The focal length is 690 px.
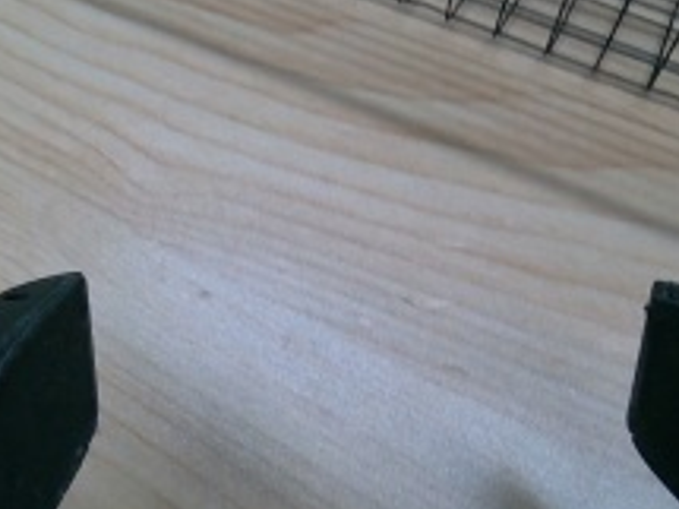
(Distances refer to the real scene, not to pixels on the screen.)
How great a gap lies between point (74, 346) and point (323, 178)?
80 millimetres

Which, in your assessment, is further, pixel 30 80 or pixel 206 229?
pixel 30 80

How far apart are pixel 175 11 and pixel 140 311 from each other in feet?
0.302

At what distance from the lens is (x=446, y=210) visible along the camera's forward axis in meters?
0.151

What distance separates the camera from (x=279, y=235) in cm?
14.5

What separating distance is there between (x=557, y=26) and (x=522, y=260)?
74 millimetres

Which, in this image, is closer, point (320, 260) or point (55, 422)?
point (55, 422)

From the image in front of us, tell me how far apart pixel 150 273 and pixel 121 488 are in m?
0.043

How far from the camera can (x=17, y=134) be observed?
15.7 centimetres

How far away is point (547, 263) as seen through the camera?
0.144m

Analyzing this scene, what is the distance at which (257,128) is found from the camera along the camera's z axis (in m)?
0.162

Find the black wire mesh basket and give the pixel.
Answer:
[648, 7]

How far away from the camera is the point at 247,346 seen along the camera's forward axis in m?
0.130

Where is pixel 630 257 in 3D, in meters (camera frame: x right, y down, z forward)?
(0.061, 0.001, 0.147)

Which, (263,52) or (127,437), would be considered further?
(263,52)

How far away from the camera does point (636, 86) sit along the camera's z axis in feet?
0.580

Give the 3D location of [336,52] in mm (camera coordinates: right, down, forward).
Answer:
(-1, -51, 178)

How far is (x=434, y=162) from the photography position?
0.158 m
